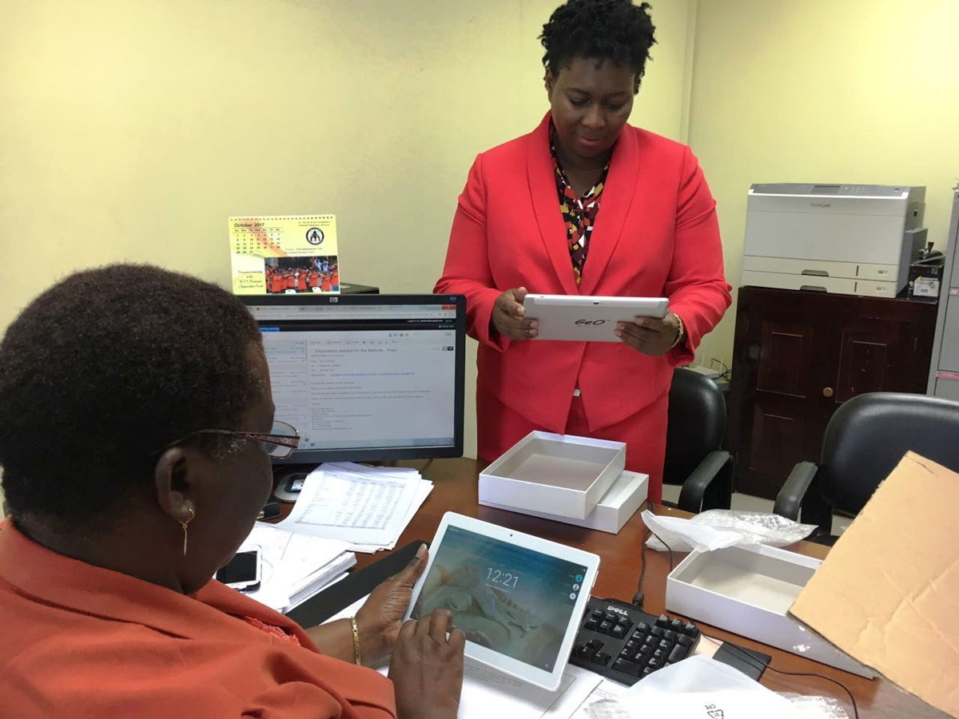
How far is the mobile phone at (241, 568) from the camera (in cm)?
113.9
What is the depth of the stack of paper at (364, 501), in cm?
139.4
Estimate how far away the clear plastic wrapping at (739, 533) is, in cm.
122.7
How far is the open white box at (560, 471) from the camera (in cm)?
143.8
